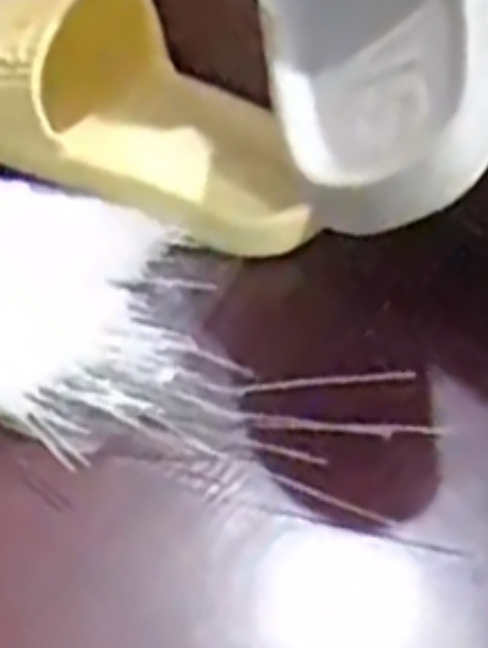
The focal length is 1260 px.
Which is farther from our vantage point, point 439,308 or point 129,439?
point 439,308

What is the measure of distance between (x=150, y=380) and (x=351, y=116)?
0.130 metres

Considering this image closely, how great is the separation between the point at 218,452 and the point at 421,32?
0.182m

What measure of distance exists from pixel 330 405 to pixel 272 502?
0.064m

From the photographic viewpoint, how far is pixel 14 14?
0.631 m

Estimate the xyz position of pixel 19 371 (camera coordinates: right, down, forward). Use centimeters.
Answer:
(-9.1, 1.9, 51.0)

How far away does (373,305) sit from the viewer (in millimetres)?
598

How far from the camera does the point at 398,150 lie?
48.8 centimetres

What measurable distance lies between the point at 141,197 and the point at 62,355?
106 mm

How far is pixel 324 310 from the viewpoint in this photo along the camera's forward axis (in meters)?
0.604

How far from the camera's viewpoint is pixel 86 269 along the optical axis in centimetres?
55.5

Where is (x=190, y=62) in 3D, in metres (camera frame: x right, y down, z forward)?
(-0.028, -0.139, 0.689)

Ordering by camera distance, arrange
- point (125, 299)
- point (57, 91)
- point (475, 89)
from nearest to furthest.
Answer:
1. point (475, 89)
2. point (125, 299)
3. point (57, 91)

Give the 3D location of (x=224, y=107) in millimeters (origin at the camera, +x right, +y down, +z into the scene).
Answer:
(-10, -107, 639)

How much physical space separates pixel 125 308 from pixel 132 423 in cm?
6.5

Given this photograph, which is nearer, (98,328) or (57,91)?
(98,328)

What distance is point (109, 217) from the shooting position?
1.908ft

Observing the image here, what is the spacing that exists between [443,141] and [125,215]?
0.163 metres

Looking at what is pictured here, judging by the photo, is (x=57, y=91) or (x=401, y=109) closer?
(x=401, y=109)

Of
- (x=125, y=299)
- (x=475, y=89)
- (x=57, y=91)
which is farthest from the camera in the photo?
(x=57, y=91)

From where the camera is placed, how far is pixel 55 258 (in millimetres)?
552

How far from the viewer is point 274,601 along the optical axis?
1.682 ft

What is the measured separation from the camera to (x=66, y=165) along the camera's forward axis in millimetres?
608
